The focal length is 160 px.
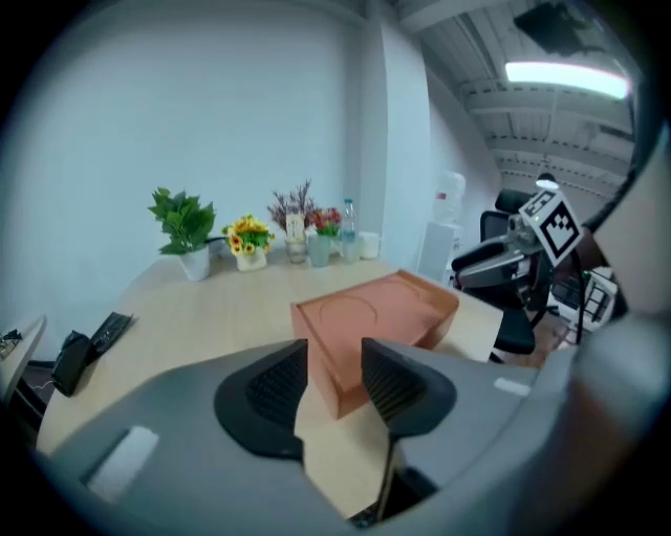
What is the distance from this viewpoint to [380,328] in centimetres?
19.5

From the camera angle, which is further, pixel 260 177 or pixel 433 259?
pixel 433 259

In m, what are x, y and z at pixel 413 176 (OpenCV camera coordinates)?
(0.555, -0.646, 0.959)

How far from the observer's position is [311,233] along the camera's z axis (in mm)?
600

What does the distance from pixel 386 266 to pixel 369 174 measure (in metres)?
0.729

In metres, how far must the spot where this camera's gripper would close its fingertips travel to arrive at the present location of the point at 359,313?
0.114

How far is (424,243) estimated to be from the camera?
1.349 meters

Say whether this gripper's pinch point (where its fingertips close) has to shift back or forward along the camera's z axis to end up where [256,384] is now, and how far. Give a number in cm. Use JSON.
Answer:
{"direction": "back", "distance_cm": 5.0}

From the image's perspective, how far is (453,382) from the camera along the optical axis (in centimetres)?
5.1

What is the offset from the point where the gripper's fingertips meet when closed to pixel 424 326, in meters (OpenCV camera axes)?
(0.117, 0.029, 0.087)

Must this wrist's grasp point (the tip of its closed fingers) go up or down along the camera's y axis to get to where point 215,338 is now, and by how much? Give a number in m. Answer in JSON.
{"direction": "down", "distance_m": 0.080}

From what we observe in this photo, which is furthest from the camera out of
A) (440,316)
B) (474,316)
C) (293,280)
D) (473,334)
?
(293,280)

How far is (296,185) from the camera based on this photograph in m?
0.845

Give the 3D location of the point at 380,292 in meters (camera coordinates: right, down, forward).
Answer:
(0.078, 0.044, 0.266)

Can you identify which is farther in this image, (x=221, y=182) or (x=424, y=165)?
(x=424, y=165)

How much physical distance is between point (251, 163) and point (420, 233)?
4.380 feet

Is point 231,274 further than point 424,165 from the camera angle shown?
No

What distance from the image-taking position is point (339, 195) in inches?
39.31

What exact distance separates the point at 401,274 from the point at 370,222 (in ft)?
2.648

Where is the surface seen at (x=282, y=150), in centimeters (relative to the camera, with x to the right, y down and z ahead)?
(-28.8, -64.6, 72.7)

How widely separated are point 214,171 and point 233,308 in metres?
0.741

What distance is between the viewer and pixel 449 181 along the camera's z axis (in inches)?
43.06

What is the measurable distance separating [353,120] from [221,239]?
42.79 inches

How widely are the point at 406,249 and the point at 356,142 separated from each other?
0.880 meters

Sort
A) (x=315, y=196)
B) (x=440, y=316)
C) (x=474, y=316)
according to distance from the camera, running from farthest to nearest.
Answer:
1. (x=315, y=196)
2. (x=474, y=316)
3. (x=440, y=316)

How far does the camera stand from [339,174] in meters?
0.940

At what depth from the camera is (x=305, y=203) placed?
0.602m
